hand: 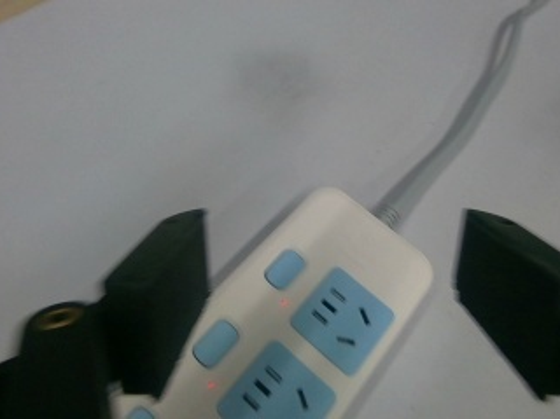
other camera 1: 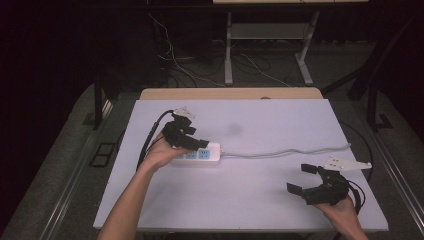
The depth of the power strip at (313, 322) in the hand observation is 0.157 metres.
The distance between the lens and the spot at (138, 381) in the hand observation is 0.070 metres.
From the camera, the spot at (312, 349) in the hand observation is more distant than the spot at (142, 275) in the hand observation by 0.083 metres.
